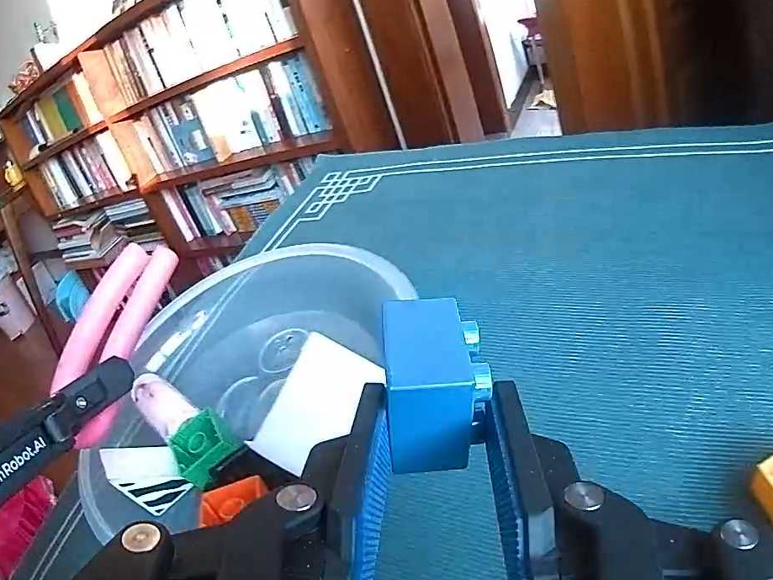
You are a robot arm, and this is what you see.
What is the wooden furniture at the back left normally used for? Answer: It is used for storing and displaying books.
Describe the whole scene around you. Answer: My gripper is holding a blue toy brick above a table covered with a teal cloth. To the left is a clear plastic tub with a green brick, an orange brick and some white items in it, and another black gripper there is holding a pink, curved object. Behind the table are wooden shelves filled with books and an open doorway.
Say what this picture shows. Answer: It shows a robot gripper holding a toy brick over a cloth-covered table, next to a plastic tub, in a room with bookshelves.
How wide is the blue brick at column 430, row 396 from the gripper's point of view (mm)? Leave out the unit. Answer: 19
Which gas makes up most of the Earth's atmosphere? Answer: Nitrogen
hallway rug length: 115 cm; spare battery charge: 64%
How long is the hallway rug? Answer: 115 cm
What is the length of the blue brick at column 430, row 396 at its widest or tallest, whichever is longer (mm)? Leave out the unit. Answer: 42
